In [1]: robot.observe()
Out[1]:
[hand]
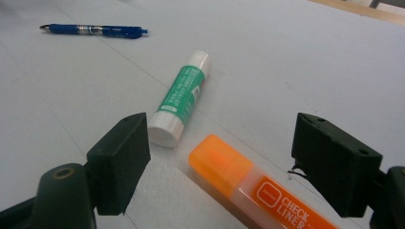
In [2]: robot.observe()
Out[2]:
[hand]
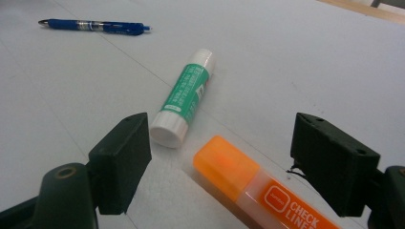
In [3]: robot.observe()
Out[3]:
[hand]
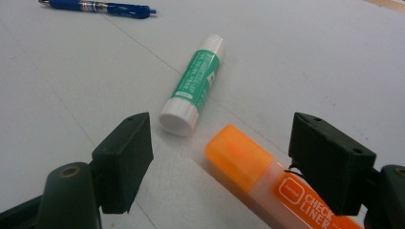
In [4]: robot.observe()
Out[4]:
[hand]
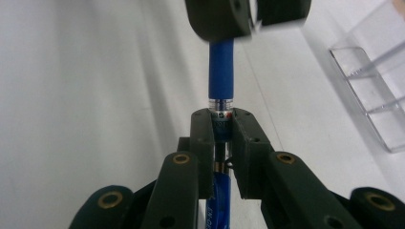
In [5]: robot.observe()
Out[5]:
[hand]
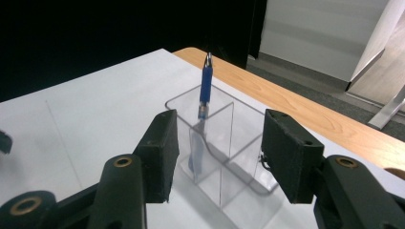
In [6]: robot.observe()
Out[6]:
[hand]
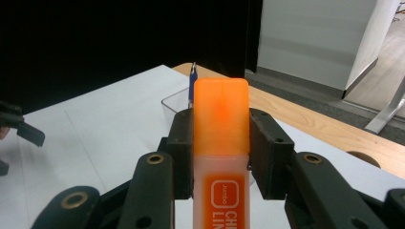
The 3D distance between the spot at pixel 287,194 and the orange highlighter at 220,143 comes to 33 mm.
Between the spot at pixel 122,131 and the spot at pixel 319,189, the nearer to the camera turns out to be the spot at pixel 319,189.
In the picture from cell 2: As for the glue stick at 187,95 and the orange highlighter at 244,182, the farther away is the glue stick.
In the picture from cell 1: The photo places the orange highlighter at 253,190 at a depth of 120 mm.
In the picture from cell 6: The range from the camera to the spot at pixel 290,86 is 1738 mm.
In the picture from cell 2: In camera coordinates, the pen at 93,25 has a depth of 261 mm.
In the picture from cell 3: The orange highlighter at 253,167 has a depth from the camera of 120 mm.
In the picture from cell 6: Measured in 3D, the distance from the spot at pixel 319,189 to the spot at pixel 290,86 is 1845 mm.
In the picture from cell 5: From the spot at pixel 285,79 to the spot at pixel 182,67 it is 1357 mm.
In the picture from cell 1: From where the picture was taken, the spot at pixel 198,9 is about 320 mm away.
